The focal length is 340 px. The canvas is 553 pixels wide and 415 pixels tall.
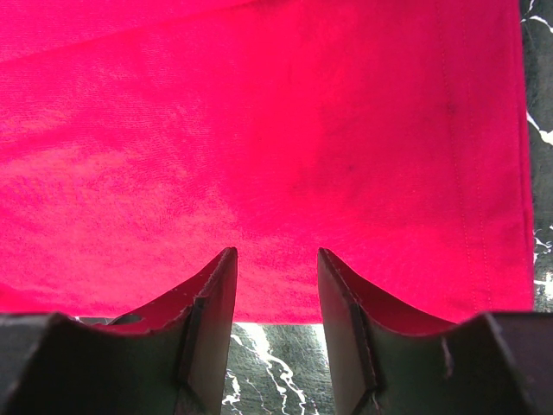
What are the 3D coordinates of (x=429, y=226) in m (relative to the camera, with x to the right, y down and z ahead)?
(0.066, 0.007, 0.149)

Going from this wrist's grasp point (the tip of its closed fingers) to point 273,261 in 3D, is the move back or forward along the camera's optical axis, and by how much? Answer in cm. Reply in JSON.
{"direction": "forward", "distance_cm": 3.7}

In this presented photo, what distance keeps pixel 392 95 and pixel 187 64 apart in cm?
8.4

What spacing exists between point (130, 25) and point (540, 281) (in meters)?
0.209

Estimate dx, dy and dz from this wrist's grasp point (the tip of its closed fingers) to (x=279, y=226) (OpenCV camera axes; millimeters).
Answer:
(2, -11, 23)

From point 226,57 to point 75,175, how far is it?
0.120 m

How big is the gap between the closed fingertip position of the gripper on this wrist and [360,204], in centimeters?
4.4

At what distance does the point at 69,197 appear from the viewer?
20.5 cm

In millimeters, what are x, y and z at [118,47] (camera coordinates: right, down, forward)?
(-70, -71, 146)

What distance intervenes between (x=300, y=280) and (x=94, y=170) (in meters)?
0.130

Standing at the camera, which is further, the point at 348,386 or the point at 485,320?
the point at 348,386

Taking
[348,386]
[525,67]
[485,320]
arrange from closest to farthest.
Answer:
[485,320]
[348,386]
[525,67]

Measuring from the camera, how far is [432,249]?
15.5 centimetres

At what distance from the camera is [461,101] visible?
12.0 centimetres

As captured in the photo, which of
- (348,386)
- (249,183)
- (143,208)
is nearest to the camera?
(348,386)

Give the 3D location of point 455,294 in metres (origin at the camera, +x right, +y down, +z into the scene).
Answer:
(0.086, 0.041, 0.165)

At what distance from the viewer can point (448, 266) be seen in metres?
0.157

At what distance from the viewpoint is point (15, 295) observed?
0.948 feet

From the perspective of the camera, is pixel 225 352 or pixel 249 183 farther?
pixel 249 183

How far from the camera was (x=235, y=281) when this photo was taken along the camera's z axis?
14.3 centimetres

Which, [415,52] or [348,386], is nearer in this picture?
[348,386]

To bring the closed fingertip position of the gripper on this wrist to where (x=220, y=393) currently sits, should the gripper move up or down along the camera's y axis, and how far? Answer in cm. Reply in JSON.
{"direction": "down", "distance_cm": 4.0}

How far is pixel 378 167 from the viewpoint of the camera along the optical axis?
0.141m

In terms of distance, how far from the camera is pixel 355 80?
0.415ft

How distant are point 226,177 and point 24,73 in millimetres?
114

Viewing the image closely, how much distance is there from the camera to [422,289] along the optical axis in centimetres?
16.8

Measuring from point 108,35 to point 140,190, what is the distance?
7.6 cm
